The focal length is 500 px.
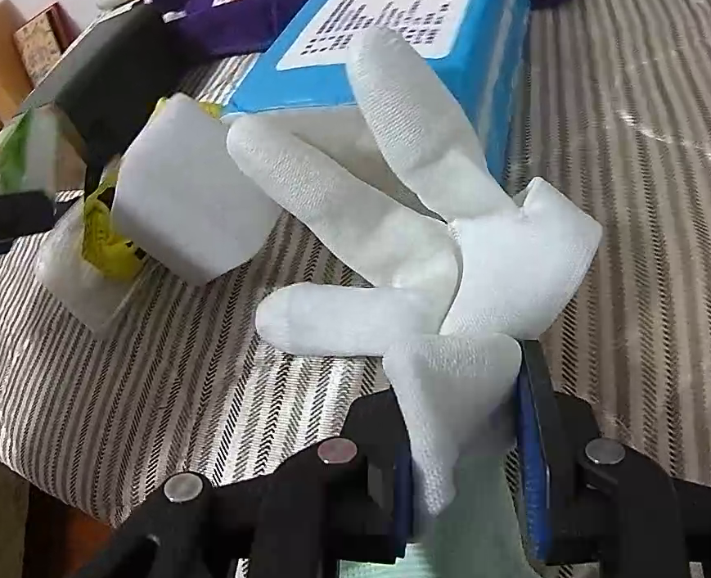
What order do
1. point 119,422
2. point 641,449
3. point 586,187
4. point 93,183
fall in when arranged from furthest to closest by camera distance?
point 93,183, point 119,422, point 586,187, point 641,449

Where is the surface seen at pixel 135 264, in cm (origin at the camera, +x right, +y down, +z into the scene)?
(-10.5, -0.8, 22.3)

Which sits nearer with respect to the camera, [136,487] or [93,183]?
[136,487]

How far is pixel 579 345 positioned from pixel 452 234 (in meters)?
0.055

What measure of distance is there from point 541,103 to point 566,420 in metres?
0.162

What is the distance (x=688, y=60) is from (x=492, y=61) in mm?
118

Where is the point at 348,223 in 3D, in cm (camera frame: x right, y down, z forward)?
(-0.2, -1.7, 13.1)

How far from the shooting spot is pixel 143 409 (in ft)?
0.627

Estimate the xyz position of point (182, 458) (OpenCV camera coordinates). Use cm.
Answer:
(-6.6, 6.3, 17.3)

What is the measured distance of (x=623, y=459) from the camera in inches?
2.77

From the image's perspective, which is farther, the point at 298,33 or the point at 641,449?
the point at 298,33

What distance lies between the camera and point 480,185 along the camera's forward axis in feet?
0.397

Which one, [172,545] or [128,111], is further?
[128,111]

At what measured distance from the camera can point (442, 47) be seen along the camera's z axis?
0.143 m

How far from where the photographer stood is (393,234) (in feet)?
0.432

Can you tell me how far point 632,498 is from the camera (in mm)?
62

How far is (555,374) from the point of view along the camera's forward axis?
0.142m

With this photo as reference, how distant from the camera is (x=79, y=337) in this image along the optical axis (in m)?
0.228

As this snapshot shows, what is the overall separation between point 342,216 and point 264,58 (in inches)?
3.46

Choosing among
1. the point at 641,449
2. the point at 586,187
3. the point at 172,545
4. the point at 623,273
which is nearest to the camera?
the point at 172,545

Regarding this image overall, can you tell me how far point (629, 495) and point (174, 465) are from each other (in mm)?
158

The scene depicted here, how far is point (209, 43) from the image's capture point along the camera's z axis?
0.317m

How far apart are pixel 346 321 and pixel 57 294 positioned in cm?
20.7
